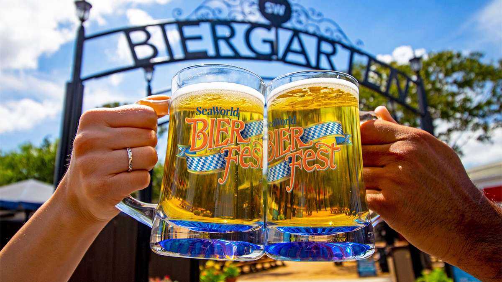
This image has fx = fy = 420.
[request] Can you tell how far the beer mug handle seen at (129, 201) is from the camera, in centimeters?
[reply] 36.5 centimeters
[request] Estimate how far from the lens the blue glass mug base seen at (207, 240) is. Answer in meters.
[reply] 0.326 meters
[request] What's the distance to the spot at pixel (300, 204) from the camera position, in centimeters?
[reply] 33.7 centimeters
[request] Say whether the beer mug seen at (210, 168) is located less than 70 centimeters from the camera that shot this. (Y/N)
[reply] Y
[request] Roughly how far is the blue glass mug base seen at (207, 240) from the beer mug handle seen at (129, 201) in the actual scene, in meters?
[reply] 0.085 meters
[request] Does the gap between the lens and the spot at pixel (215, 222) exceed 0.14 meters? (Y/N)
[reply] Y
